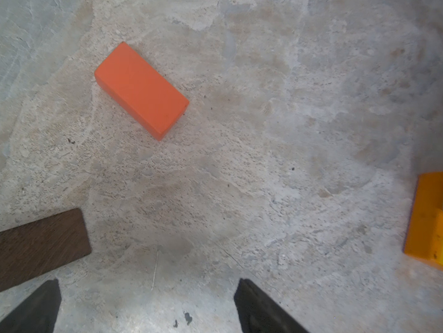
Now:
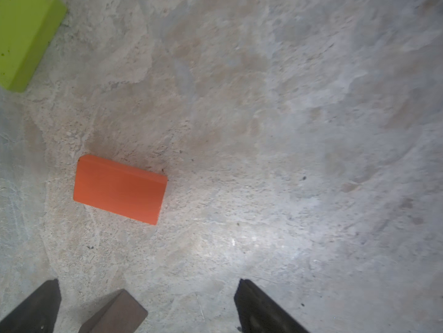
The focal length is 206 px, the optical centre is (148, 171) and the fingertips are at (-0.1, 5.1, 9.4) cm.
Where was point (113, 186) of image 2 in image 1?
[140, 80]
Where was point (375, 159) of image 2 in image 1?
[344, 179]
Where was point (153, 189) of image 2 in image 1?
[176, 100]
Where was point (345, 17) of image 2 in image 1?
[340, 71]
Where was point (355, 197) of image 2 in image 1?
[326, 205]
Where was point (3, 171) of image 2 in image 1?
[31, 25]
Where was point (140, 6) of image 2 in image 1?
out of view
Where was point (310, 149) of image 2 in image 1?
[302, 147]
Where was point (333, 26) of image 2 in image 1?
[333, 73]
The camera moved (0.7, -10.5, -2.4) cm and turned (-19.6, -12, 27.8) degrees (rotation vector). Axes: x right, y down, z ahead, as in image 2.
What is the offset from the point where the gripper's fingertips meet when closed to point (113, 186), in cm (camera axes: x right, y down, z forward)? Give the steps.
Same point in image 1: (140, 80)
Lens distortion: small
Corrected for the turn = (140, 80) rotated by (19.6, 12, -27.8) degrees = (114, -11)
Disparity in y = -11 - 186 = -197 px
Pixels from centre = -11 - 171 = -182 px
Depth = (focal length * move down - pixels from centre * move ahead) / disparity = (206 * (-10.5) - (-182) * (-2.4)) / (-197) = (-2163 - 436.8) / (-197) = -2599.8 / (-197) = 13.2 cm
Right of the camera = (x - centre x) * depth / focal length = (113 - 148) * 13.2 / 206 = -2.2 cm
Down from the camera = (y - centre y) * depth / focal length = (186 - 171) * 13.2 / 206 = 1.0 cm
Offset = (right, down, depth) - fingertips = (-2.2, 1.0, 13.2) - (-0.1, 5.1, 9.4) = (-2.1, -4.1, 3.8) cm
If I closed now, would that point be between the fingertips? no
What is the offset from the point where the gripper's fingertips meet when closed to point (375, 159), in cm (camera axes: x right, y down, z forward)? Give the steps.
Same point in image 1: (344, 179)
Lens distortion: small
Corrected for the turn = (344, 179) rotated by (19.6, 12, -27.8) degrees = (442, -55)
Disparity in y = -55 - 159 = -214 px
Pixels from centre = -55 - 171 = -226 px
Depth = (focal length * move down - pixels from centre * move ahead) / disparity = (206 * (-10.5) - (-226) * (-2.4)) / (-214) = (-2163 - 542.4) / (-214) = -2705.4 / (-214) = 12.6 cm
Right of the camera = (x - centre x) * depth / focal length = (375 - 148) * 12.6 / 206 = 13.9 cm
Down from the camera = (y - centre y) * depth / focal length = (159 - 171) * 12.6 / 206 = -0.7 cm
Offset = (right, down, depth) - fingertips = (13.9, -0.7, 12.6) - (-0.1, 5.1, 9.4) = (14.0, -5.8, 3.2) cm
If I closed now, would that point be between the fingertips? no
